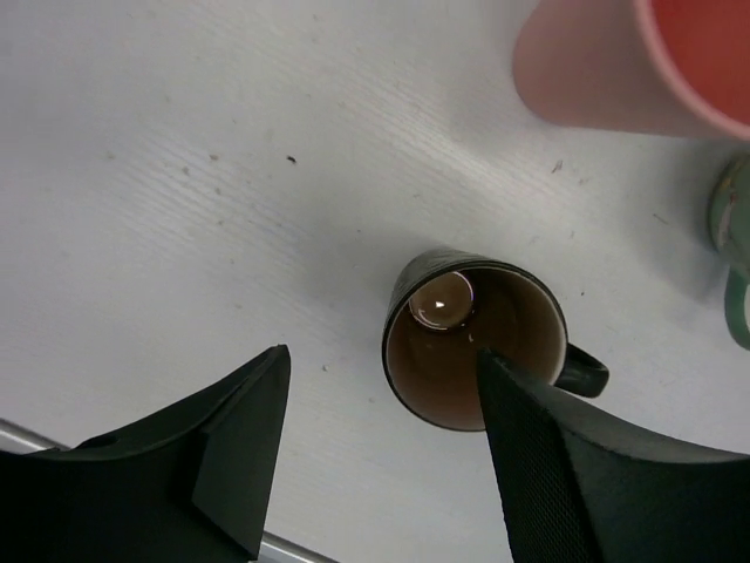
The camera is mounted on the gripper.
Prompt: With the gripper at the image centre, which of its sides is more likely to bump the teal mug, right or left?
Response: Right

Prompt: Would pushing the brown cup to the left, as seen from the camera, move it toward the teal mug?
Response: No

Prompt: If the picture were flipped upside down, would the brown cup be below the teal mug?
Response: No

